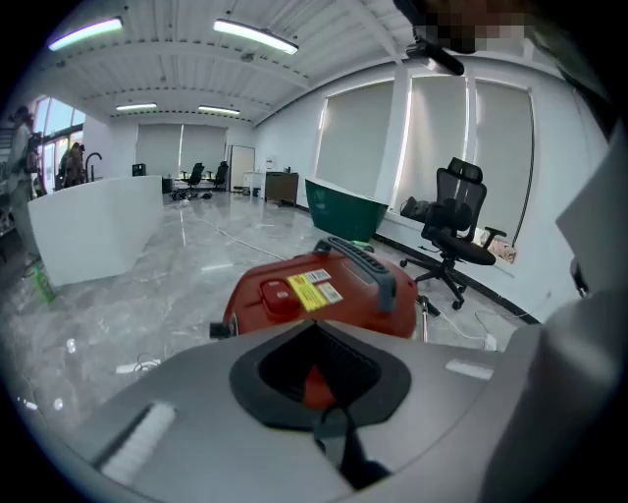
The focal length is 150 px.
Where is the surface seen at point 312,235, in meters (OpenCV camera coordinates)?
(-0.012, -0.152, 1.716)

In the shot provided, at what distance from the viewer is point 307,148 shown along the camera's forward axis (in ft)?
9.625

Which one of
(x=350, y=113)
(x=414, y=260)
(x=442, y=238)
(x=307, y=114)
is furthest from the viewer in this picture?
(x=307, y=114)

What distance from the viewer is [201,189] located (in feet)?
15.430

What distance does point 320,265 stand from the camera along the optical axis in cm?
21.7

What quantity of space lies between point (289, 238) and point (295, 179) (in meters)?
2.224

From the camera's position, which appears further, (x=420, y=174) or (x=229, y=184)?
(x=229, y=184)

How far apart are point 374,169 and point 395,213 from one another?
0.843 meters

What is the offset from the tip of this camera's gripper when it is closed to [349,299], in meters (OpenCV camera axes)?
(0.033, 0.005, 0.051)

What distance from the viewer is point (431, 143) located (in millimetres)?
1361

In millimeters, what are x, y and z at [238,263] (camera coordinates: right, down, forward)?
(-499, 104, 925)

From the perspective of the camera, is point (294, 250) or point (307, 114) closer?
point (294, 250)

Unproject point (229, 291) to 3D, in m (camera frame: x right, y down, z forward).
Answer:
(-0.432, 0.221, 0.680)

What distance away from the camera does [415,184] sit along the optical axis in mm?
1671

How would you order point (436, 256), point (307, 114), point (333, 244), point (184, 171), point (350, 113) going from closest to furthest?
point (333, 244), point (436, 256), point (350, 113), point (307, 114), point (184, 171)

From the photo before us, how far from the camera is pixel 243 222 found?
1759 mm

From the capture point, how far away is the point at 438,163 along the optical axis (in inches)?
54.36

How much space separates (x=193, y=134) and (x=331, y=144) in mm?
5232

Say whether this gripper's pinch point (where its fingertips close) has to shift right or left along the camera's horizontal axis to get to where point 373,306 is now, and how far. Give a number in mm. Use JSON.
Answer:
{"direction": "right", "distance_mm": 59}

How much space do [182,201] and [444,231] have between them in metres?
4.411

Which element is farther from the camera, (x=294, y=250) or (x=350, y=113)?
(x=350, y=113)

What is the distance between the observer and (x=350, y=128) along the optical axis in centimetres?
215.9

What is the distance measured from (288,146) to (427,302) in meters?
4.189

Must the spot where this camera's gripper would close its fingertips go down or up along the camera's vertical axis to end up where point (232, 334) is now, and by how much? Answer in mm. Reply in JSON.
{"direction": "down", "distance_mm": 36}

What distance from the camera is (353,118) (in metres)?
2.066

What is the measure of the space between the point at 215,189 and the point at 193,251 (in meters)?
5.601

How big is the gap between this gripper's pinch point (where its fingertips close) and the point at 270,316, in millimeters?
55
